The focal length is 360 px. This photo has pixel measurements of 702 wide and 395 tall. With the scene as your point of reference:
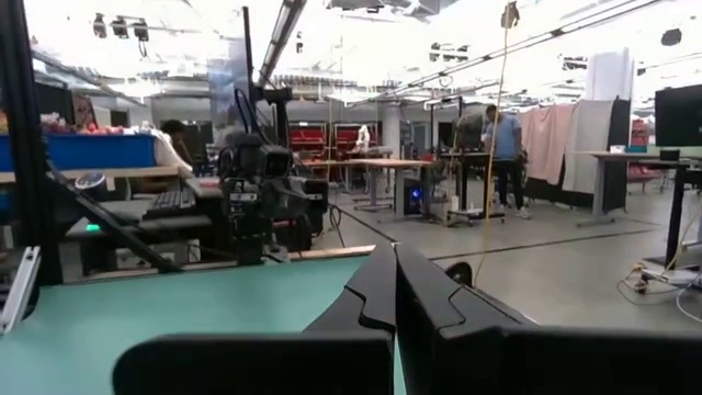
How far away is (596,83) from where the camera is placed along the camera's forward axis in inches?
176.47

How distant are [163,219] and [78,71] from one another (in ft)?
15.78

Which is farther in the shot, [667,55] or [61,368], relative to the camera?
[667,55]

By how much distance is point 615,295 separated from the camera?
2.29 meters

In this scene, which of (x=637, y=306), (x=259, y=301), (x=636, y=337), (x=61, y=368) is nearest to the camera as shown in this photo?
(x=636, y=337)

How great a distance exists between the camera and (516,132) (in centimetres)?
455.5

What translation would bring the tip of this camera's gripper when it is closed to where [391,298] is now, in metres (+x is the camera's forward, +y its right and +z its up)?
(-0.038, -0.003, -0.002)

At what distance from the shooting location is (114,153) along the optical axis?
1.87 meters

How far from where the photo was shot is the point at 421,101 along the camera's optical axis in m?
5.29

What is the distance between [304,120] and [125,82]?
7.905 feet

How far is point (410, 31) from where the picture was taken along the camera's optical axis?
491.5 centimetres

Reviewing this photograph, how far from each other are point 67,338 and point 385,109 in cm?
515.4

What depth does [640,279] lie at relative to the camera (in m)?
2.55

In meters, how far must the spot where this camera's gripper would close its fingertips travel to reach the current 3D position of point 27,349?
0.59

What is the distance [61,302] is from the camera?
58.8 centimetres

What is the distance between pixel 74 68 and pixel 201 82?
58.78 inches

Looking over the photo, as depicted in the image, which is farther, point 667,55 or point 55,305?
point 667,55

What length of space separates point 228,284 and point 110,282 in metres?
0.23

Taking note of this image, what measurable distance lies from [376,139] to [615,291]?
11.932 ft

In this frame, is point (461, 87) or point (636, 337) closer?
point (636, 337)

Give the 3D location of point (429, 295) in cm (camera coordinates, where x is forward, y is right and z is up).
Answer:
(7.1, 1.5, -1.9)

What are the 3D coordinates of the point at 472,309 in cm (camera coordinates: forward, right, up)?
(6.5, 2.2, -2.0)

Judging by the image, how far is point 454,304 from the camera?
0.219ft

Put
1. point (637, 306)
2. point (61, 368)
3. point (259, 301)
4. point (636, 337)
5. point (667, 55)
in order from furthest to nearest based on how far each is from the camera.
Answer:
point (667, 55) → point (637, 306) → point (259, 301) → point (61, 368) → point (636, 337)

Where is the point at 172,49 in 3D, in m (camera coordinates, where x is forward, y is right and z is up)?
(4.642, -2.383, 1.967)

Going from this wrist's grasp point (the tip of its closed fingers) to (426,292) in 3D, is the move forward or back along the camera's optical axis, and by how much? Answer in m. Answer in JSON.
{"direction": "back", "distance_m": 0.037}

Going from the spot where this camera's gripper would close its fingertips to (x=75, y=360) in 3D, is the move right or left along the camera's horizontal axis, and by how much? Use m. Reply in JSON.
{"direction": "left", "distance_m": 0.359}
